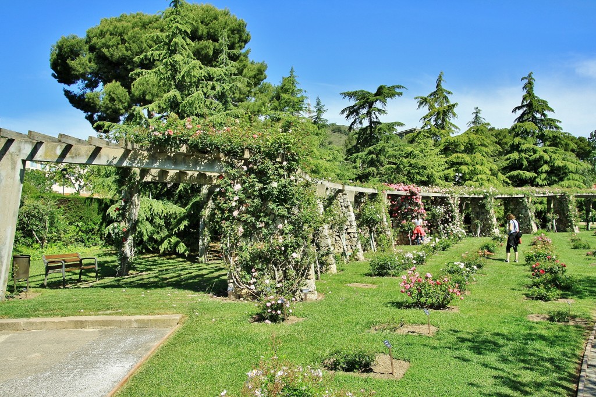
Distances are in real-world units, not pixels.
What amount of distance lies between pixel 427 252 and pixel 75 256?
976cm

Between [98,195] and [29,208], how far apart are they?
66.7 ft

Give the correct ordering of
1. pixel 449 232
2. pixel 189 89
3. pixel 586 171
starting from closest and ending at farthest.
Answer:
1. pixel 189 89
2. pixel 449 232
3. pixel 586 171

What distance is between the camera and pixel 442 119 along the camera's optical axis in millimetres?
30656

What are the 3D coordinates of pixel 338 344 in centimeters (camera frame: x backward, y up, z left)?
(-484, -171, -47)

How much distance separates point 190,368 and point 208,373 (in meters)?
0.25

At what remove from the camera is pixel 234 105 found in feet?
64.0

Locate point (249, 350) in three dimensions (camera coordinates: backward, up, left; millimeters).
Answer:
(-4719, -1742, 548)

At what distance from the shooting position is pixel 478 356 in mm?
4438

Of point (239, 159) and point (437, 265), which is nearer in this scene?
point (239, 159)

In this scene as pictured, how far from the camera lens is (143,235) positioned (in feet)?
50.6

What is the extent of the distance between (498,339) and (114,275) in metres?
9.96

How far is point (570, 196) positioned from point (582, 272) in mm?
15263

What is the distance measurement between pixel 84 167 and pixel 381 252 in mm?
28466

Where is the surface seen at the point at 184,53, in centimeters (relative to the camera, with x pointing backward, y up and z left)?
(-1350, 474, 372)

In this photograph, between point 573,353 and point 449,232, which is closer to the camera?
point 573,353

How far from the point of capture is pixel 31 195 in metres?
17.0

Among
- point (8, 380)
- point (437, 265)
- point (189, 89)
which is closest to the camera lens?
point (8, 380)

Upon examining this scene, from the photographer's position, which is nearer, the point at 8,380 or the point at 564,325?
the point at 8,380

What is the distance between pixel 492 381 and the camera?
3.83 metres

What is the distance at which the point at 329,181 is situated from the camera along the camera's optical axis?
11820 millimetres

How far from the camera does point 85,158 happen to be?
25.2ft

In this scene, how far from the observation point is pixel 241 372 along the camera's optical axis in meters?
4.08
